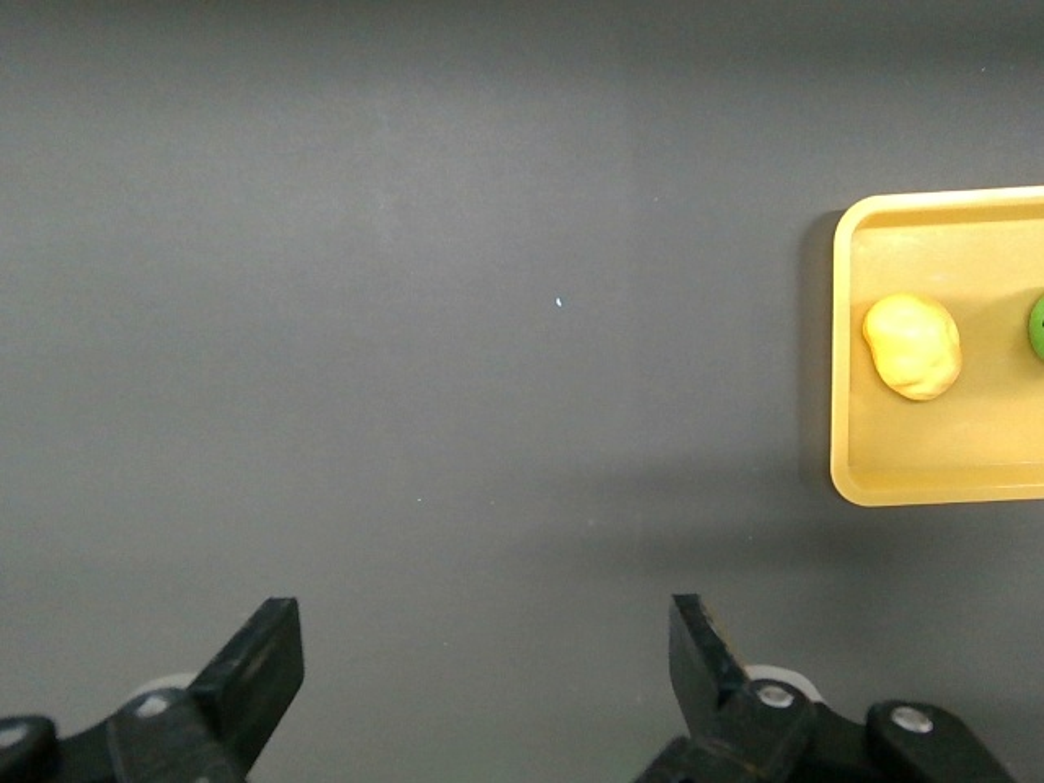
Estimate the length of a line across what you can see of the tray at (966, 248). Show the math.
True span: about 25.9 cm
Opposite edges: (937, 193), (937, 501)
Apparent span = 501 - 193 = 308 px
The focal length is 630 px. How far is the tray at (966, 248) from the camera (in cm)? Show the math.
Distance from the camera = focal length * true span / apparent span = 630 * 25.9 / 308 = 53.0 cm
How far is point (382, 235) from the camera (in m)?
0.56
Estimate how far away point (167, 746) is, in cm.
9.1
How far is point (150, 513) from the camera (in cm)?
59.9
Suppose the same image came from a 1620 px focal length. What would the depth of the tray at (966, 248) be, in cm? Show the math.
Distance from the camera = focal length * true span / apparent span = 1620 * 25.9 / 308 = 136.2 cm
